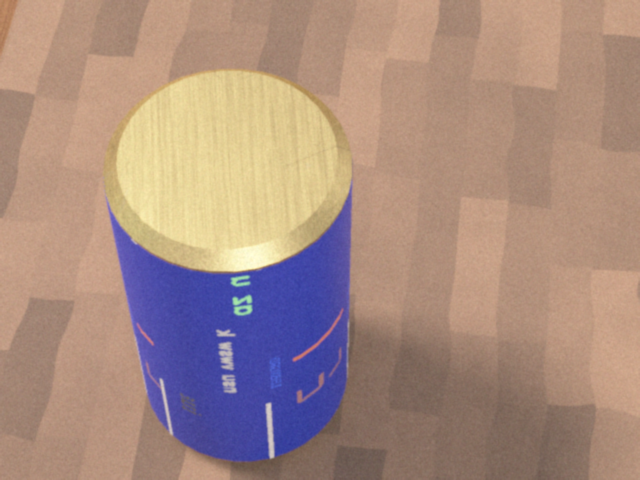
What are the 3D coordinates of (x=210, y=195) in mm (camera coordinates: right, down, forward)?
(-28, -11, 402)

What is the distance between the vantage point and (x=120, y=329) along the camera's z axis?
0.520 m

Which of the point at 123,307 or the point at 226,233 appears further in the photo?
the point at 123,307

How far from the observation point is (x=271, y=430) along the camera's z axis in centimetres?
47.3

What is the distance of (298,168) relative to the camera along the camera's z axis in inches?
16.00

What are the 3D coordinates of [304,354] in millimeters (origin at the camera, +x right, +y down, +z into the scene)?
(-4, 33, 444)

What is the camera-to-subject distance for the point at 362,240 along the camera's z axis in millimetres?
539

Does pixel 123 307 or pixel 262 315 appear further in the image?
pixel 123 307

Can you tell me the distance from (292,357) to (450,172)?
0.139 m

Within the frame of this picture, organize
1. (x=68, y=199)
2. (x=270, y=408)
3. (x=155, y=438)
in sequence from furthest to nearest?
(x=68, y=199), (x=155, y=438), (x=270, y=408)

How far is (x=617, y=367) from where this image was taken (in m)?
0.512

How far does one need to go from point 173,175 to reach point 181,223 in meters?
0.015

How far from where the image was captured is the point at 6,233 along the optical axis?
54.1 cm

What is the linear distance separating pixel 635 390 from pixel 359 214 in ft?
0.370

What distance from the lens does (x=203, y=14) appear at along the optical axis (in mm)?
596

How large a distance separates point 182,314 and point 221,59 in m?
0.189

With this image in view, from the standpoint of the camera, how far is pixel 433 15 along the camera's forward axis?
0.595 meters

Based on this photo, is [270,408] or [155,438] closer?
[270,408]

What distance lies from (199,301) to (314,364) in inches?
2.30

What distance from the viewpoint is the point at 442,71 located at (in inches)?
22.84

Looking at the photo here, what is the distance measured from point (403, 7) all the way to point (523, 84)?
0.058 meters

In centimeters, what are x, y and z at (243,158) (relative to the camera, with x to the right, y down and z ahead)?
(-2.0, -2.1, 40.8)

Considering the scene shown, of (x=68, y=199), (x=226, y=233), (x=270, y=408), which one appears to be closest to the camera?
(x=226, y=233)
